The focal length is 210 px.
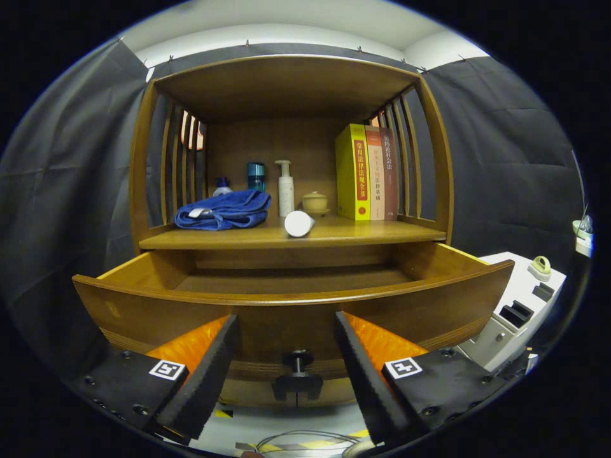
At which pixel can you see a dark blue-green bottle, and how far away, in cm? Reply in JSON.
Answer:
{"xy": [256, 176], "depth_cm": 59.2}

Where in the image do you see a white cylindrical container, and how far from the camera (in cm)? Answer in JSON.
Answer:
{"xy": [298, 223], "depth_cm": 31.1}

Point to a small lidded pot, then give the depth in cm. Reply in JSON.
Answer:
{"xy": [314, 202], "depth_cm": 58.1}

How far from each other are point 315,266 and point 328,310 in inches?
14.24

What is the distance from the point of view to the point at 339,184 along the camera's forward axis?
2.019 feet

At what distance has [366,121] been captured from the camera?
619 mm

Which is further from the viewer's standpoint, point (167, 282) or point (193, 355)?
point (167, 282)

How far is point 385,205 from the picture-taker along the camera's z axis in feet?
1.634

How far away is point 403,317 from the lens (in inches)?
6.18

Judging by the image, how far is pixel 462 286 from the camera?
16.2 cm

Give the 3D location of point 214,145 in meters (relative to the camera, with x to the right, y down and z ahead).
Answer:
(-0.298, -0.328, 0.604)

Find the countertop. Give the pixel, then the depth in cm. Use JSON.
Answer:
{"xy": [360, 234], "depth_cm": 32.9}

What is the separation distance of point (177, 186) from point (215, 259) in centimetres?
23.2

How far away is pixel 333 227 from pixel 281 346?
0.282m

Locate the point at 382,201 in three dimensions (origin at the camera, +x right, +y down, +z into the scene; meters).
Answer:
(0.192, -0.080, 0.495)

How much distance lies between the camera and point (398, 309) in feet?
0.509

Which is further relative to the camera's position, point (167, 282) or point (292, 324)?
point (167, 282)

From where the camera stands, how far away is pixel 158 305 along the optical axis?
13.8 centimetres

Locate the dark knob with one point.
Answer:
[297, 362]

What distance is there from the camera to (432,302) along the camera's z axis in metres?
0.159

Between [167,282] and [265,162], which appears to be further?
[265,162]

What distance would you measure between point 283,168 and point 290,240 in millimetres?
388

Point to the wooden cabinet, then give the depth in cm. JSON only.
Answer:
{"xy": [290, 83], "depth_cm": 37.2}
